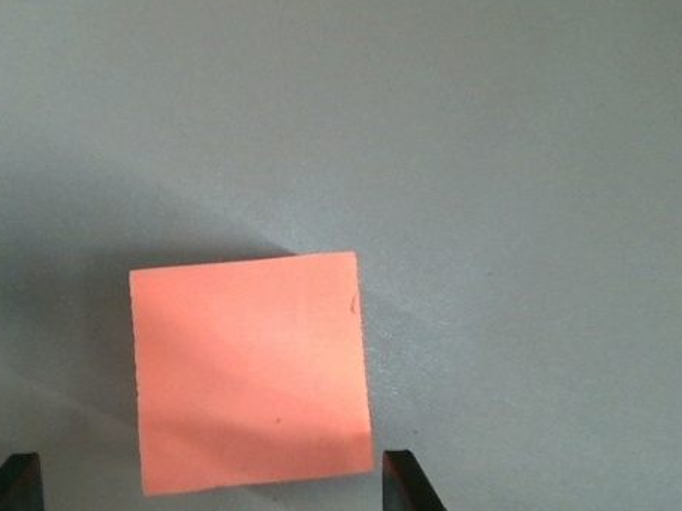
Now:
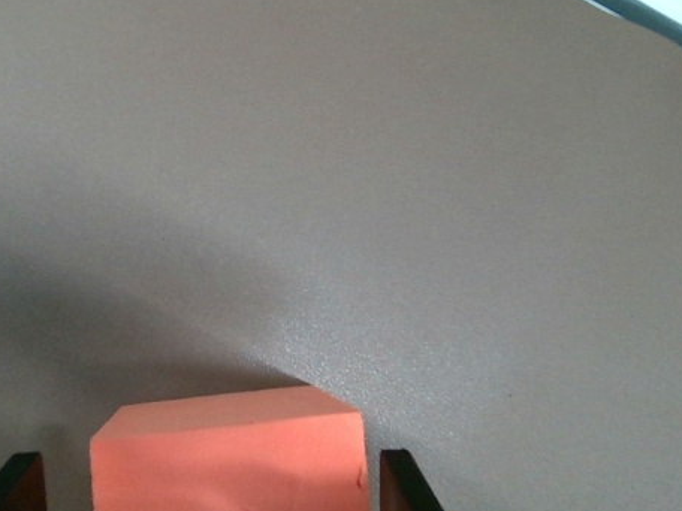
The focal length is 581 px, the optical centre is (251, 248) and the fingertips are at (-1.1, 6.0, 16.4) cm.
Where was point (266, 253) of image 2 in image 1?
[274, 148]
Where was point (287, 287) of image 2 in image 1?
[292, 177]
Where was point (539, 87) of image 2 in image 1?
[523, 1]
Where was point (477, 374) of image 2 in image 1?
[461, 255]
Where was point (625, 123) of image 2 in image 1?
[602, 33]
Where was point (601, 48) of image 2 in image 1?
out of view
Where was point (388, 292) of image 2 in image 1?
[382, 182]
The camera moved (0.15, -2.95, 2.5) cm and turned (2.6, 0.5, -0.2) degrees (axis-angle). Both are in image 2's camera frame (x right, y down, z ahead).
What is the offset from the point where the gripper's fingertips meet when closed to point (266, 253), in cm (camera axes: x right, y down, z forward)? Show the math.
In image 1: (274, 148)
Lens distortion: small
With the camera's turn undone = (274, 148) rotated by (-2.6, -0.5, 0.2) degrees = (269, 175)
Parallax in y = 175 − 253 = -78 px
Pixels from centre = 175 − 248 = -73 px
Depth = (focal length × move down − pixels from centre × move ahead) / parallax = (581 × (-2.95) − (-73) × 2.5) / (-78) = (-1713.95 − (-182.5)) / (-78) = -1531.45 / (-78) = 19.6 cm
Right of the camera = (x − centre x) × depth / focal length = (266 − 251) × 19.6 / 581 = 0.5 cm
Down from the camera = (y − centre y) × depth / focal length = (253 − 248) × 19.6 / 581 = 0.2 cm
From the fingertips = (right, down, depth) − fingertips = (0.5, 0.2, 19.6) − (-1.1, 6.0, 16.4) = (1.6, -5.8, 3.2) cm
Is that point where the fingertips would close? no
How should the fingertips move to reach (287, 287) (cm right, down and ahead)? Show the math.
In image 1: (292, 177)
Lens distortion: small
With the camera's turn undone = (292, 177) rotated by (-2.6, -0.5, 0.2) degrees = (287, 204)
Parallax in y = 204 − 287 = -83 px
Pixels from centre = 204 − 248 = -44 px
Depth = (focal length × move down − pixels from centre × move ahead) / parallax = (581 × (-2.95) − (-44) × 2.5) / (-83) = (-1713.95 − (-110)) / (-83) = -1603.95 / (-83) = 19.3 cm
Right of the camera = (x − centre x) × depth / focal length = (287 − 251) × 19.3 / 581 = 1.2 cm
Down from the camera = (y − centre y) × depth / focal length = (287 − 248) × 19.3 / 581 = 1.3 cm
From the fingertips = (right, down, depth) − fingertips = (1.2, 1.3, 19.3) − (-1.1, 6.0, 16.4) = (2.3, -4.7, 2.9) cm
Is that point where the fingertips would close? no
